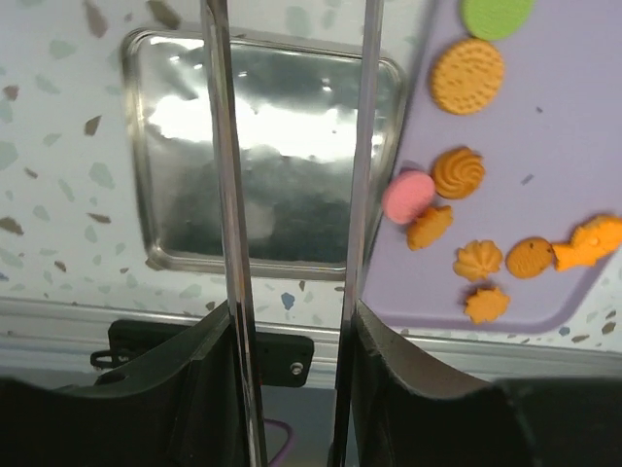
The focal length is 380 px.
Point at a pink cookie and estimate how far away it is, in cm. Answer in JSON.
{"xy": [406, 197], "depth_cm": 28.9}
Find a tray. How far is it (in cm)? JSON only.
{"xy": [547, 138], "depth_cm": 28.6}
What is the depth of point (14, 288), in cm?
33.4
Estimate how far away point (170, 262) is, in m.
0.326
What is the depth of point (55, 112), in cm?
25.7
